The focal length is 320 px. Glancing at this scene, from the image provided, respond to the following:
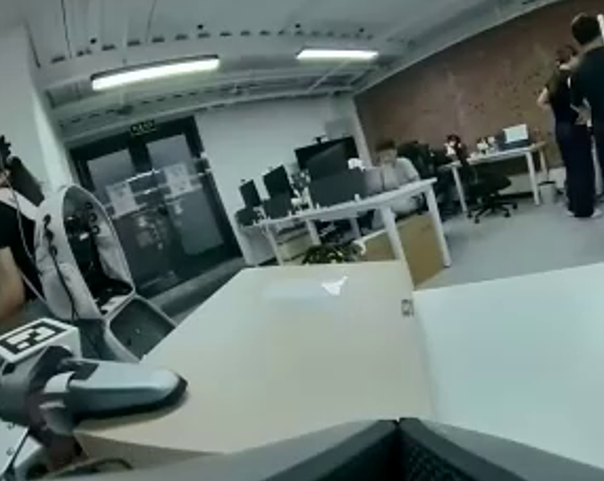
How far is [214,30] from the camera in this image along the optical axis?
10.680ft

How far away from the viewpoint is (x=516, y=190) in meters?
3.58

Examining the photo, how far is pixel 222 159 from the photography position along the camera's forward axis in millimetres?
5081

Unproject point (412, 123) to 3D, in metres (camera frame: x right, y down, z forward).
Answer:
(1.749, -1.995, 4.977)

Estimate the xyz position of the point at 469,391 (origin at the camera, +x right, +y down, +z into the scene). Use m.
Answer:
(0.133, 0.126, 0.220)

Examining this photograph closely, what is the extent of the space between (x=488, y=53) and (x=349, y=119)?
8.581 ft

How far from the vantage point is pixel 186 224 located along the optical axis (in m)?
4.95

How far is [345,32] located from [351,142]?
76.32 inches

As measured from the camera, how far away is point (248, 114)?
521.6 cm

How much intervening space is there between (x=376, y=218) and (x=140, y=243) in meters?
3.52

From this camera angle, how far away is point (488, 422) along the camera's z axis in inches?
7.07

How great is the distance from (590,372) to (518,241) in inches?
108.98

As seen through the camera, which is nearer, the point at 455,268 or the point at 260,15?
the point at 455,268

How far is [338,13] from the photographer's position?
11.512ft

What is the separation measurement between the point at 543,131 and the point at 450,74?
168.6 centimetres

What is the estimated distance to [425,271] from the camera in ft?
7.65

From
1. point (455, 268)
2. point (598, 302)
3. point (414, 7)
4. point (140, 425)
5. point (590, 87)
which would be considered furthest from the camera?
point (414, 7)

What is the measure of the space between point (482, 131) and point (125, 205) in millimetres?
5212

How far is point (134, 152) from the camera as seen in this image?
4.71m

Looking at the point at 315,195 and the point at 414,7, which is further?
the point at 414,7

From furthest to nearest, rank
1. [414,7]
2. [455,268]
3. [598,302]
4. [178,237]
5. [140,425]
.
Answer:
[178,237] → [414,7] → [455,268] → [598,302] → [140,425]

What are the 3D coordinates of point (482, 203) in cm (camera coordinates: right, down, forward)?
(232.0, -53.3, 372.6)

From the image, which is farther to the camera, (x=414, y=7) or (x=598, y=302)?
(x=414, y=7)
